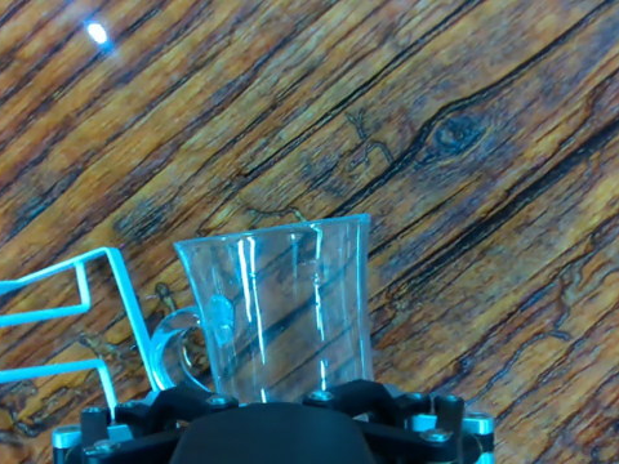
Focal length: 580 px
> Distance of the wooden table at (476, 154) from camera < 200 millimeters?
nope
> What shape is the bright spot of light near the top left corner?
A small oval
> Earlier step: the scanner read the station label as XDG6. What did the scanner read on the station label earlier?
The scanner read the station label as XDG6.
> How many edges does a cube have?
Twelve edges
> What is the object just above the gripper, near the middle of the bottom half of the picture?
A clear cup with a handle
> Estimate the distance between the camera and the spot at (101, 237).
about 319 millimeters
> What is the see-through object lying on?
It is lying on a surface with a dark wood-grain pattern.
